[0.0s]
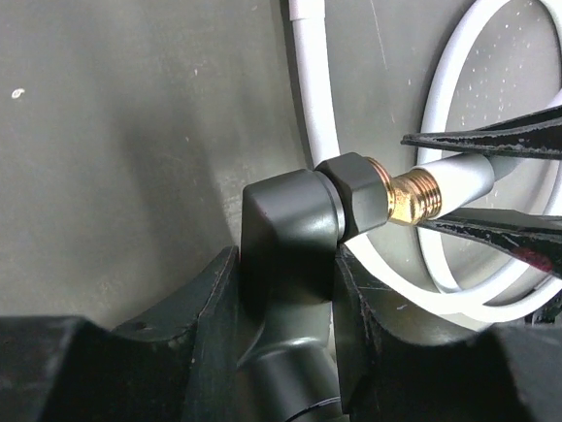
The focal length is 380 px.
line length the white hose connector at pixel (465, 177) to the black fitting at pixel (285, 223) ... 8 cm
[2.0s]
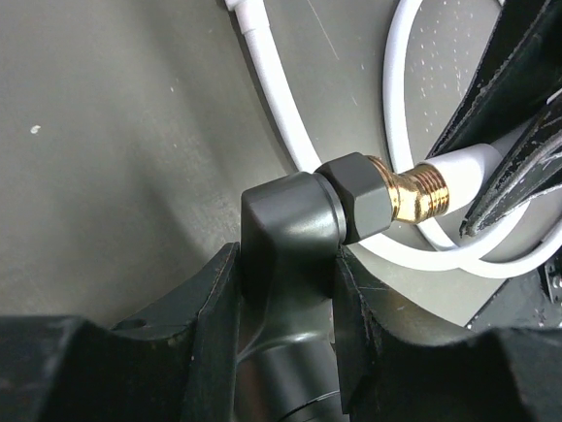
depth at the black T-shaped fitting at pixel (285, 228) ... 11 cm
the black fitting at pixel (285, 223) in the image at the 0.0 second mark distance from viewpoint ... 11 cm
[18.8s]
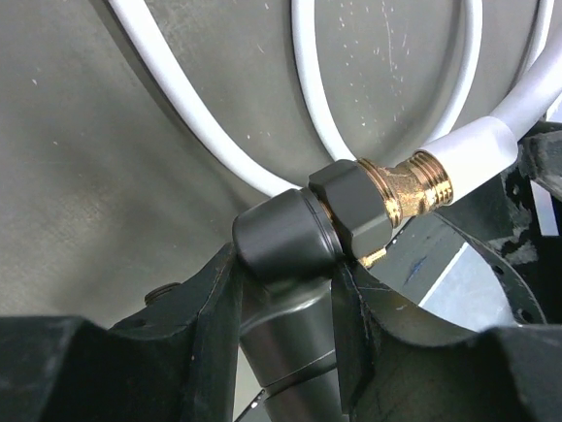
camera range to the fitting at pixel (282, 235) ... 11 cm
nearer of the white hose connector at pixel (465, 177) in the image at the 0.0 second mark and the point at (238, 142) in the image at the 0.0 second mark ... the white hose connector at pixel (465, 177) in the image at the 0.0 second mark
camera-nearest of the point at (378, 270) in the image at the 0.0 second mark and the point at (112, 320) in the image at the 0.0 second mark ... the point at (112, 320) in the image at the 0.0 second mark
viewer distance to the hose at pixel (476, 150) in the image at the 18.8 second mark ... 13 cm
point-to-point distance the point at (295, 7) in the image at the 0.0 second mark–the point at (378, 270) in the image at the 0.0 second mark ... 15 cm
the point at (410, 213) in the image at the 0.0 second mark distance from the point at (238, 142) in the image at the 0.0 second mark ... 8 cm
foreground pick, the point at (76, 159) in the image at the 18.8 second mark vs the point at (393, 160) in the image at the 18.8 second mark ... the point at (76, 159) in the image at the 18.8 second mark
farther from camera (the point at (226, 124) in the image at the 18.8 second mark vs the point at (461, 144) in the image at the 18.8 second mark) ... the point at (226, 124) in the image at the 18.8 second mark
